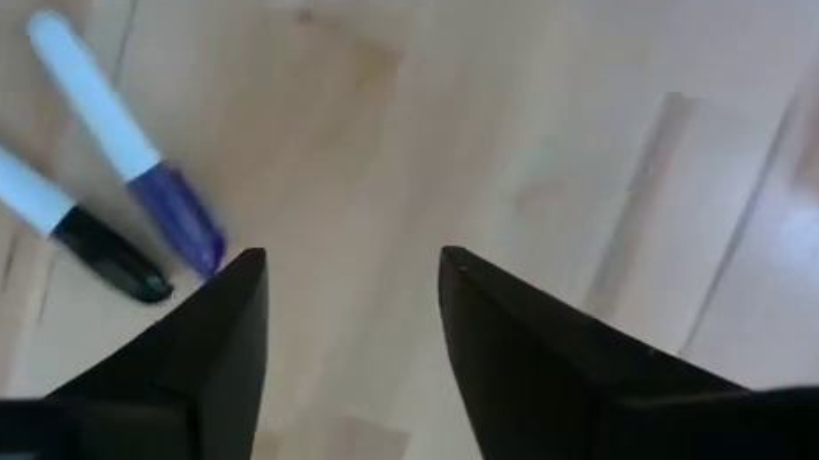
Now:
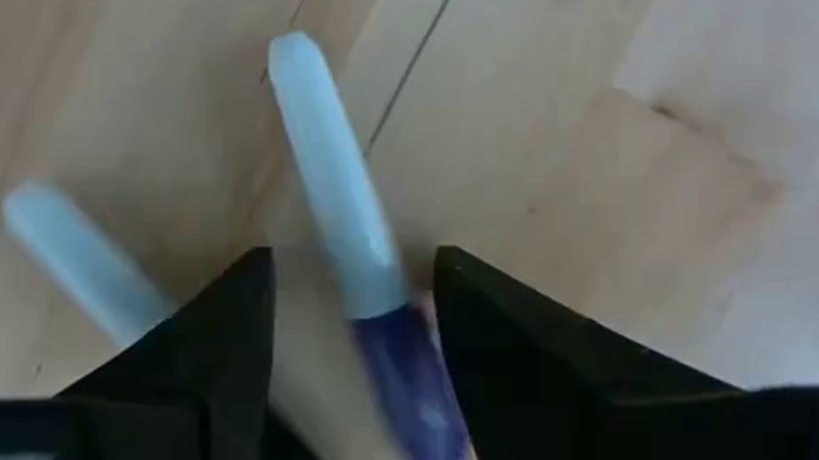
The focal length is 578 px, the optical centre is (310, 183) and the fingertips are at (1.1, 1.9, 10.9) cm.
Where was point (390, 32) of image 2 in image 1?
out of view
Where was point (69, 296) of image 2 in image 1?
out of view
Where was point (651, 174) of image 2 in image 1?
[304, 61]
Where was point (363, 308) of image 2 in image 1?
[135, 171]
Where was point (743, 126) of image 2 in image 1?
[359, 20]
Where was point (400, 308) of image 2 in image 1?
[154, 169]
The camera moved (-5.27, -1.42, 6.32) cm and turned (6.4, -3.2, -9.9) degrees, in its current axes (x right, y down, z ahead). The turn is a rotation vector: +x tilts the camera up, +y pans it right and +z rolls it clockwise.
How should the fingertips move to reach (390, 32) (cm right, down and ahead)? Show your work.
Match in image 1: out of view, so can't triangulate
Depth ≈ 10.6 cm
Right of the camera = (x − centre x) × depth ÷ focal length = (390 − 310) × 10.6 ÷ 578 = 1.5 cm
Down from the camera = (y − centre y) × depth ÷ focal length = (32 − 183) × 10.6 ÷ 578 = -2.8 cm
Offset = (right, down, depth) − fingertips = (1.5, -2.8, 10.6) − (1.1, 1.9, 10.9) = (0.4, -4.7, -0.3) cm
Between the fingers? no
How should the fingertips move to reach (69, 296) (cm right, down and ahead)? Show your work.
Match in image 1: out of view, so can't triangulate
Depth ≈ 10.9 cm
Right of the camera = (x − centre x) × depth ÷ focal length = (69 − 310) × 10.9 ÷ 578 = -4.5 cm
Down from the camera = (y − centre y) × depth ÷ focal length = (296 − 183) × 10.9 ÷ 578 = 2.1 cm
Offset = (right, down, depth) − fingertips = (-4.5, 2.1, 10.9) − (1.1, 1.9, 10.9) = (-5.6, 0.2, 0.0) cm
Between the fingers? no
